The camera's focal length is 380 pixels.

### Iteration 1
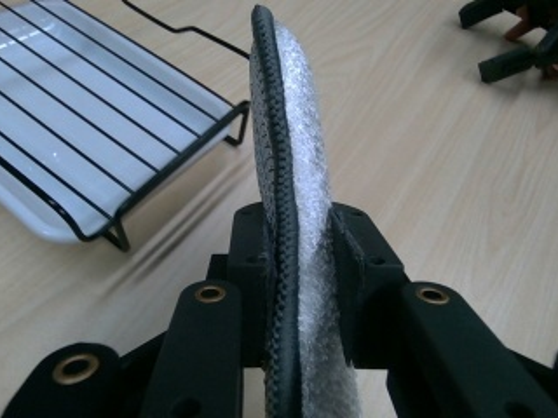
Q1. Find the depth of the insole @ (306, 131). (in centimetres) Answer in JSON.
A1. {"value_cm": 10.8}


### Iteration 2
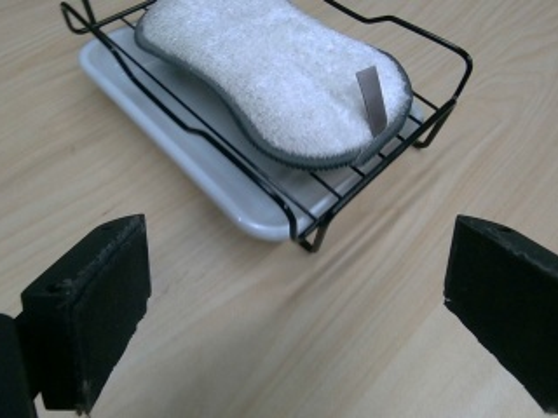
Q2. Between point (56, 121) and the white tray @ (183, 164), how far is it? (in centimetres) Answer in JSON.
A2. {"value_cm": 10.9}

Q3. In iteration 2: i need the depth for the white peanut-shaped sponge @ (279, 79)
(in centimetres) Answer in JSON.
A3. {"value_cm": 19.2}

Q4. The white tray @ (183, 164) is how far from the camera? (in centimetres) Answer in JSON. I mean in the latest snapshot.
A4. {"value_cm": 19.1}

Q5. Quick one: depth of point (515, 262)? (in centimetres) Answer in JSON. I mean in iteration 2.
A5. {"value_cm": 7.8}

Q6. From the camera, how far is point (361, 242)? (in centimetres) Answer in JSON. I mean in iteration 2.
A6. {"value_cm": 20.8}

